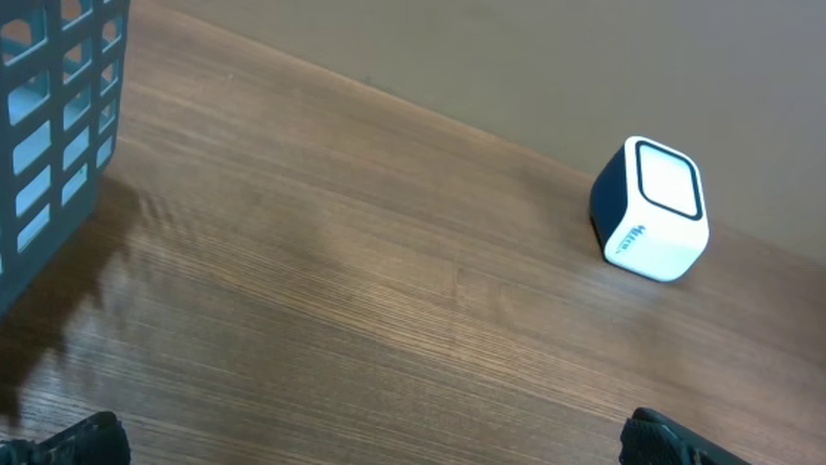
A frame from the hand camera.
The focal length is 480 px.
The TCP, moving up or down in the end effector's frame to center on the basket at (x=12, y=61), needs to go 64 millimetres up.
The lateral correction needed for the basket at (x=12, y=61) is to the left.
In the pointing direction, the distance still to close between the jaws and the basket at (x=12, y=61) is 101 millimetres.
